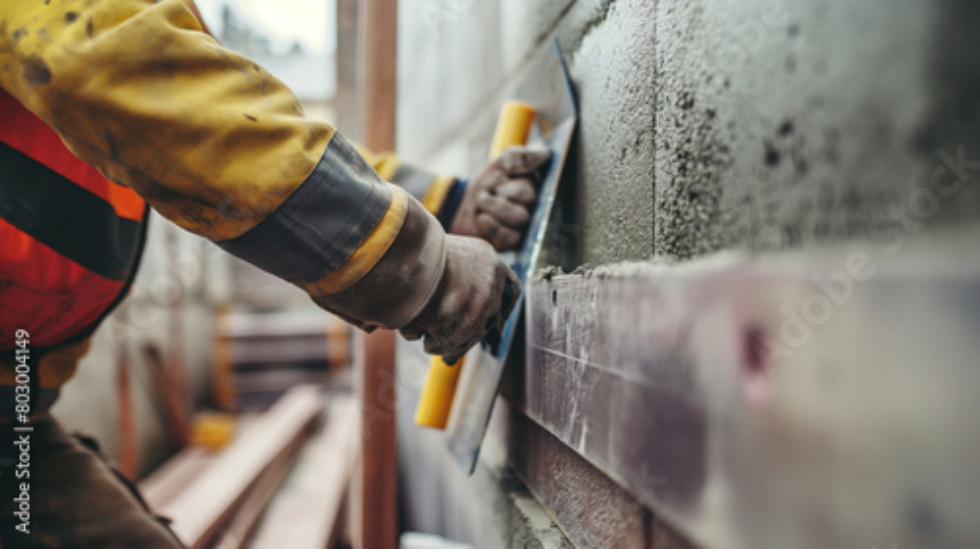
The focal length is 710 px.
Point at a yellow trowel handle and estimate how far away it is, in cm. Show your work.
Position in the image: (440, 369)
Edge pixels: (428, 424), (518, 102)
Size in the image = √((518 - 428)² + (424 - 102)²) = 334 px
True size ≈ 29.8 cm
Distance from the camera = focal length · true size / size in the image = 710 · 29.8 / 334 = 63.3 cm
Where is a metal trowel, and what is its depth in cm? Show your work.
Position in the image: (487, 363)
Edge pixels: (455, 457), (557, 42)
Size in the image = √((557 - 455)² + (457 - 42)²) = 427 px
True size ≈ 36.5 cm
Distance from the camera = focal length · true size / size in the image = 710 · 36.5 / 427 = 60.7 cm
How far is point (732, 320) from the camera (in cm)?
31.4
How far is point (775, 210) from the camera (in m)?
0.319
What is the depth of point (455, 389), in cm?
65.3
